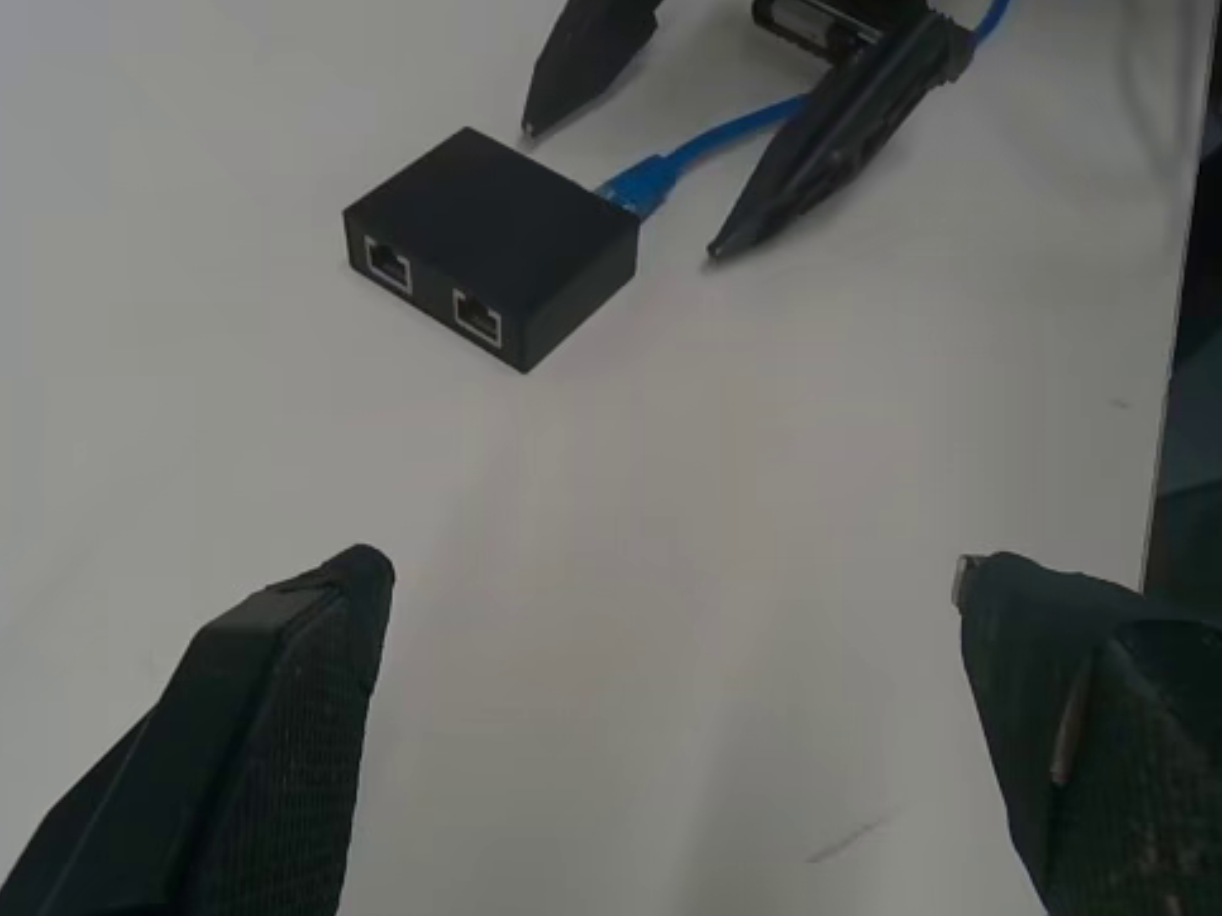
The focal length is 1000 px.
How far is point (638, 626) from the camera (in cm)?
19.5
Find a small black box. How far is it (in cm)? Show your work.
Location: (479, 234)
Edge pixels: (388, 180), (599, 306)
Apparent size = sqrt((599 - 388)^2 + (306 - 180)^2) = 246 px
True size ≈ 5.8 cm
Depth = focal length * true size / apparent size = 1000 * 5.8 / 246 = 23.6 cm
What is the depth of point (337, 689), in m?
0.087
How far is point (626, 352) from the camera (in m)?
0.239
